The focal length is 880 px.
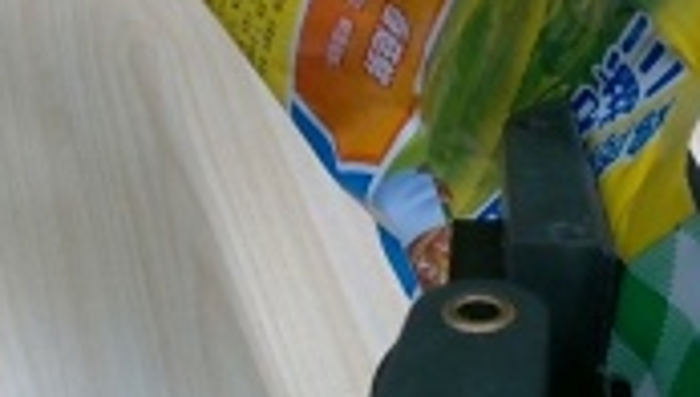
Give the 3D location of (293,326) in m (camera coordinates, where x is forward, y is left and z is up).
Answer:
(0.289, 0.016, -0.039)

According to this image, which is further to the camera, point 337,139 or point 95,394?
point 95,394

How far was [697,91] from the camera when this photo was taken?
0.090 m

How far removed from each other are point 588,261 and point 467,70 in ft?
0.142

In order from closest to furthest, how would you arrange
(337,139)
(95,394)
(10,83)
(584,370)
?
(584,370) < (337,139) < (95,394) < (10,83)

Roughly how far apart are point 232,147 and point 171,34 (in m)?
0.063

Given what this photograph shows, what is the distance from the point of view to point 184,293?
0.300 meters

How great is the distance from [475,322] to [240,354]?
22.2 centimetres

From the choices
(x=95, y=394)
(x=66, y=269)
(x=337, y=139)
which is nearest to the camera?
(x=337, y=139)

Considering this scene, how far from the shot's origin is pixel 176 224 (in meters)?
0.314

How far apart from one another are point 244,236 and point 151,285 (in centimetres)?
3.2

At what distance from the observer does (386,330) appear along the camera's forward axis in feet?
0.935

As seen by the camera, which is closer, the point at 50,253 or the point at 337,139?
the point at 337,139

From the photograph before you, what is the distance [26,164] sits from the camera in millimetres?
333

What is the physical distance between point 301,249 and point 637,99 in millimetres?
217

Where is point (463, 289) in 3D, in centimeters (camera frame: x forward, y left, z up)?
(7.4, -1.0, -0.8)

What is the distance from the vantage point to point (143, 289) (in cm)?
30.2

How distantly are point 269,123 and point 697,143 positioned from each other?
0.521ft

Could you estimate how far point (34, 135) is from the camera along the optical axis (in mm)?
340

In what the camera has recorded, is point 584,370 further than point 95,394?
No

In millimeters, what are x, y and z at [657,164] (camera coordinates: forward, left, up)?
(92, -33, 4)

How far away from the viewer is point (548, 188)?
0.088m

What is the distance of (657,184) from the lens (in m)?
0.091
